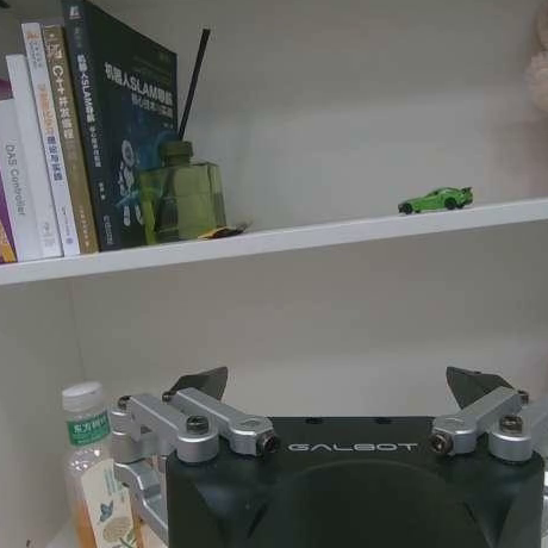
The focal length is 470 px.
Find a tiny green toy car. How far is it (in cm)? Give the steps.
Position in the image: (435, 200)
Endpoints: (400, 203), (472, 196)
Apparent size = sqrt((472 - 400)**2 + (203 - 196)**2) = 72 px
Physical size ~ 7.9 cm
Distance from the camera = focal length * physical size / apparent size = 470 * 7.9 / 72 = 51.6 cm
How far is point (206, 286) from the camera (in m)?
0.692
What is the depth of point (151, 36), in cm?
65.1
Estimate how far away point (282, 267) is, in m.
0.692
